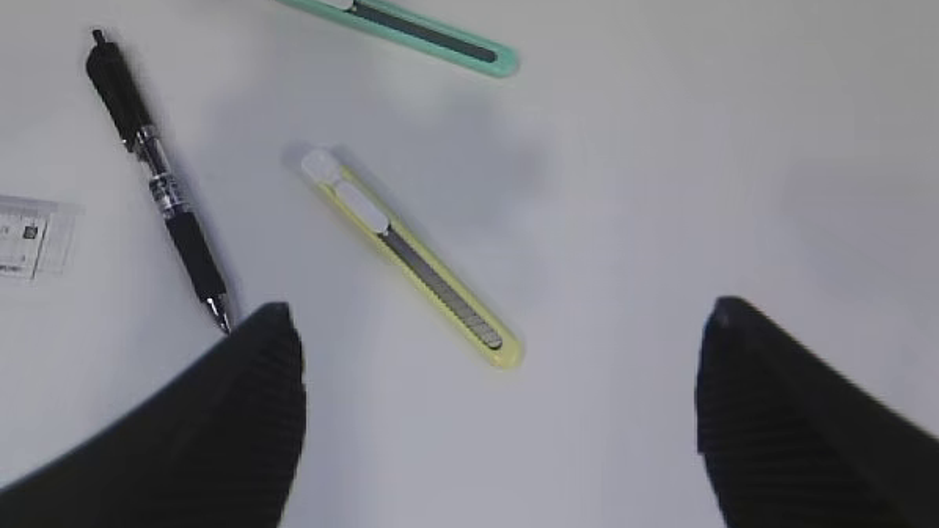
By how much, and which way, is the yellow knife @ (407, 256) off to the side of the gripper? Reply in plain English. Answer: Roughly 3.6 cm left.
Give the lateral move that would center the gripper on the green knife @ (385, 22). Reply in plain English. Answer: Around 4.8 cm left.
What forward advance puts the fingertips level with the green knife @ (385, 22)? Reply in plain English. Answer: Roughly 25.5 cm.
At what distance from the camera does the yellow knife @ (407, 256) appear? Reply in plain English. Answer: 33.5 cm.
